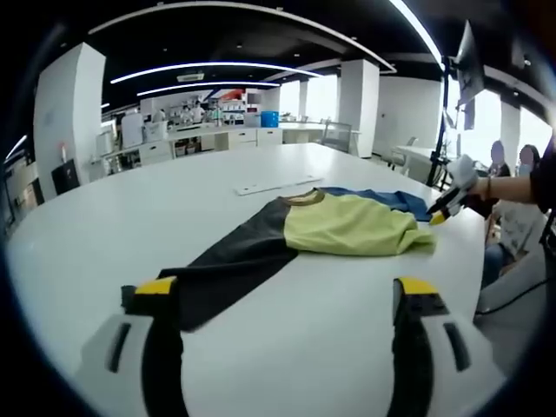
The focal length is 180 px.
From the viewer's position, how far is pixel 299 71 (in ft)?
16.437

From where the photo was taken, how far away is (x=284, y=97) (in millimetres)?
6560

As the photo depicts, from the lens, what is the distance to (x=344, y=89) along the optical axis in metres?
4.049

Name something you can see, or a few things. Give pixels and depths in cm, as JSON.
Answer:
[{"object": "thin white strip", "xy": [274, 185], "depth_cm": 54.9}, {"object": "dark sleeve", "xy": [228, 268], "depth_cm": 24.6}]

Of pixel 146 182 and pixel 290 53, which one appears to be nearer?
pixel 146 182

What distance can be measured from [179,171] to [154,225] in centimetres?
39.6

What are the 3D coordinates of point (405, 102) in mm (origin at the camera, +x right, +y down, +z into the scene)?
(3398, -2855, 3734)

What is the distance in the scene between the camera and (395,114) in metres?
4.110

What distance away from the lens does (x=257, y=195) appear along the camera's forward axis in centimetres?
48.1

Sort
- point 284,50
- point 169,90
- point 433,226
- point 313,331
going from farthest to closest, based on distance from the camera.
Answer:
point 169,90
point 284,50
point 433,226
point 313,331

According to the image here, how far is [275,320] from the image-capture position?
0.616 ft

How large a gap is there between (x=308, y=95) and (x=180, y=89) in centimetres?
486.9

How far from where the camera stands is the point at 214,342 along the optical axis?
0.495 ft

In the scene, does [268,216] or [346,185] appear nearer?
[268,216]

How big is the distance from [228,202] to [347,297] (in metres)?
0.345

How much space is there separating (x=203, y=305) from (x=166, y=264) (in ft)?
0.359

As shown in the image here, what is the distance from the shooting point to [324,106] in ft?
17.436

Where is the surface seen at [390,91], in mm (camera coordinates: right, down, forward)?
(3132, -3307, 3996)
